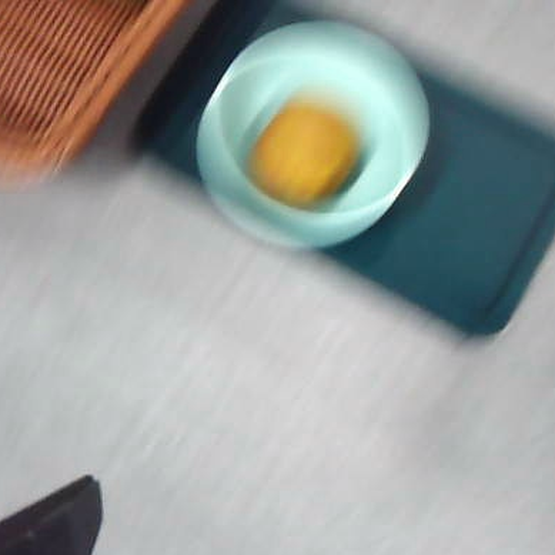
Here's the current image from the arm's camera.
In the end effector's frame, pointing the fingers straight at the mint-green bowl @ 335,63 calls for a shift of 0.1cm to the left and 8.7cm up.
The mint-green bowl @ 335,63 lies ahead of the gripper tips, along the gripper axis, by 31.5cm.
